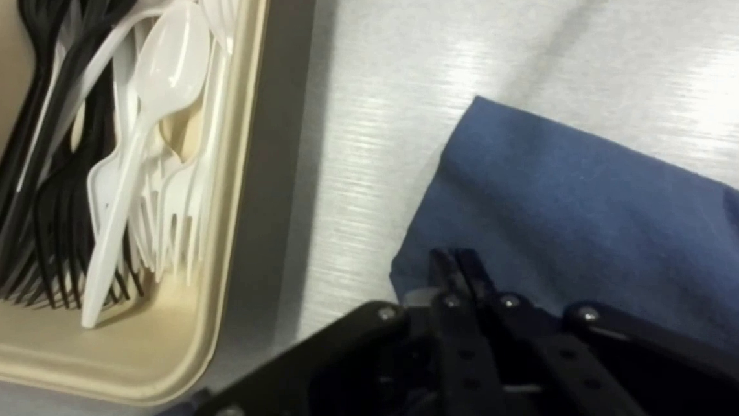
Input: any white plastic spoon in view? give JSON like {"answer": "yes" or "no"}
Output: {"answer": "yes"}
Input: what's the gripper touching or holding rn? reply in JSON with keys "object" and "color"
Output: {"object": "cloth or napkin", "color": "dark blue"}
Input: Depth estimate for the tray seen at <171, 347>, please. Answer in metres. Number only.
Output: 0.165
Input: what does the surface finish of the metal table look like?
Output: It's silvery grey with a fine brushed grain and some bright glare spots.
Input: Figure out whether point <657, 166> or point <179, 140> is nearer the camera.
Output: point <657, 166>
